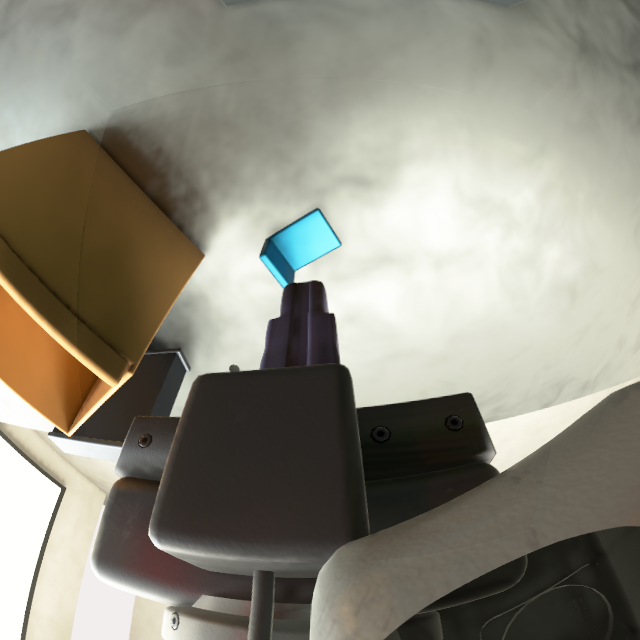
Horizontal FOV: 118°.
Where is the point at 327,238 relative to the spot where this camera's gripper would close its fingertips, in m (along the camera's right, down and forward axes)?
(0.012, -0.047, 0.045)

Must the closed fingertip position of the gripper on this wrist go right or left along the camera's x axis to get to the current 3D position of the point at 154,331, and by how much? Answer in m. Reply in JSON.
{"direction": "left", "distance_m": 0.076}

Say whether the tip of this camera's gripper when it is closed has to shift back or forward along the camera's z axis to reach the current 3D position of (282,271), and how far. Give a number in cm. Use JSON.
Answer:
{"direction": "forward", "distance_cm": 3.5}

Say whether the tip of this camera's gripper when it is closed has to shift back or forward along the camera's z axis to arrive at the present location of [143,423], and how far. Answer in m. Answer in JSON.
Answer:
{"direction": "back", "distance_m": 0.084}

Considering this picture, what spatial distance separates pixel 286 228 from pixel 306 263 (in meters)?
0.029

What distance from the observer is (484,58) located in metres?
0.127

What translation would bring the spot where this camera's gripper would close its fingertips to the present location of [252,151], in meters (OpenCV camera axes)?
(-0.036, -0.097, 0.012)

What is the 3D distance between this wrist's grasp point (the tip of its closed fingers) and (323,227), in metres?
0.068

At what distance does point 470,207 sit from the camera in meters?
0.191

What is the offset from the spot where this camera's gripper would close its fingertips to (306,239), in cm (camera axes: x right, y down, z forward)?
(-0.3, -4.6, 4.5)

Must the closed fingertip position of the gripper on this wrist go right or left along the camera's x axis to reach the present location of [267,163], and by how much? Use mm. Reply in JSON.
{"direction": "left", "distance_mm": 26}

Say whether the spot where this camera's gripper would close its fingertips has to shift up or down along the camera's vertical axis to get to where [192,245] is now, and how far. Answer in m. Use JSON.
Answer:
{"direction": "up", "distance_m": 0.045}

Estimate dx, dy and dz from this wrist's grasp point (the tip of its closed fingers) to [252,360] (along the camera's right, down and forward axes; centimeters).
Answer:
(-5.5, 4.4, 11.7)

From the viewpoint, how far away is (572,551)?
0.035m

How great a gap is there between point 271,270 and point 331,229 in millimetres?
49

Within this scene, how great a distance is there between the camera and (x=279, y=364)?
10.3 cm

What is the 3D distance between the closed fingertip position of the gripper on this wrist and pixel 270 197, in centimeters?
8.3

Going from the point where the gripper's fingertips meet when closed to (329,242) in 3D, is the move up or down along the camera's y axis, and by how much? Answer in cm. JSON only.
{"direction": "up", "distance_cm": 4.5}

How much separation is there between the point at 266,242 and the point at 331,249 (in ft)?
0.146

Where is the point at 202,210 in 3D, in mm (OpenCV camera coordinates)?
(-80, -75, 192)
